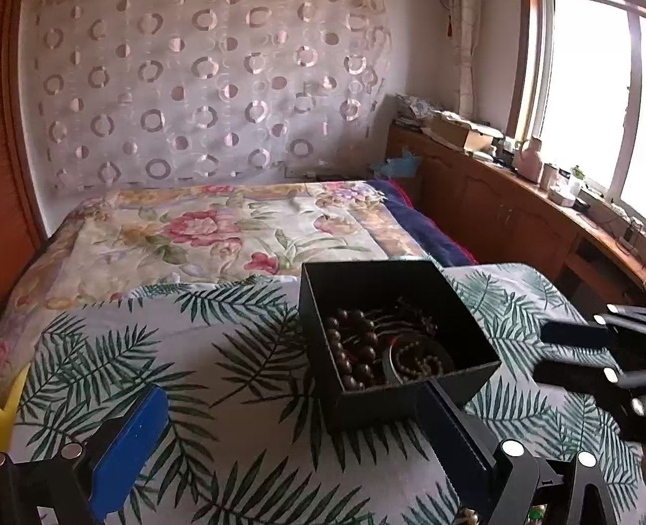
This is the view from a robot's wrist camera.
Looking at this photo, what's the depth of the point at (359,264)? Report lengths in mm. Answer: Estimated at 266 mm.
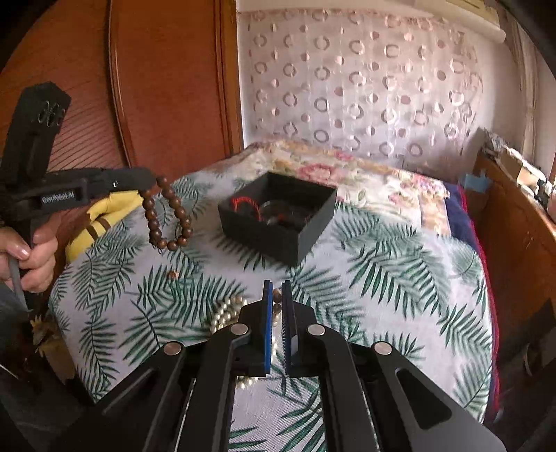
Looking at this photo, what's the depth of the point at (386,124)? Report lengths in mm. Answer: Estimated at 1557 mm.
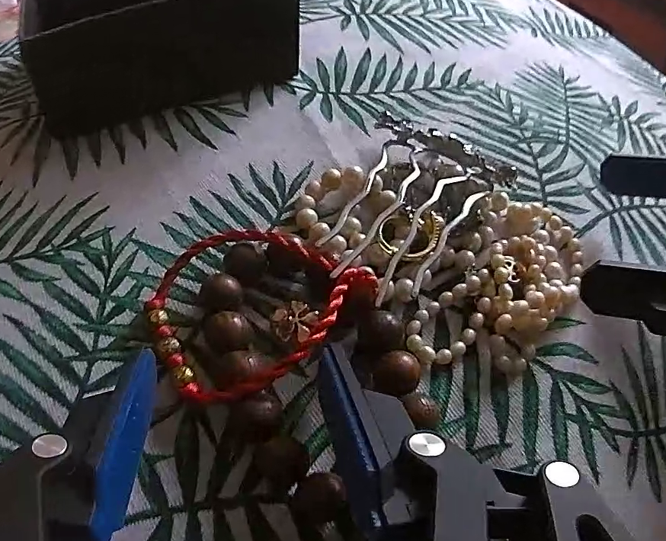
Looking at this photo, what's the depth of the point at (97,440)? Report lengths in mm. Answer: Estimated at 73 mm.
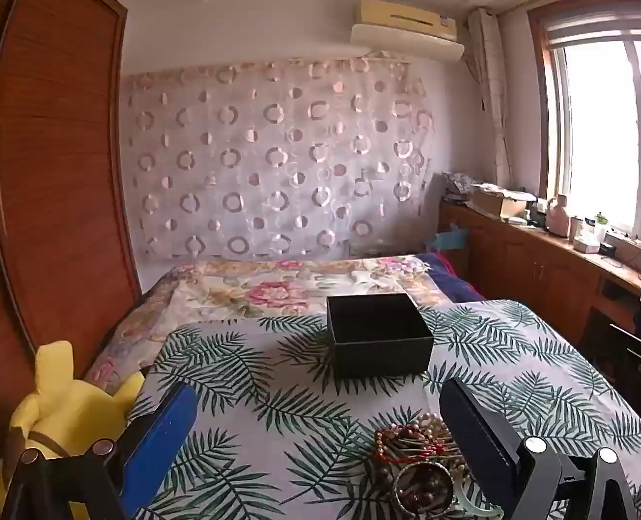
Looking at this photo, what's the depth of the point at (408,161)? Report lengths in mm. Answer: Estimated at 2141 mm.
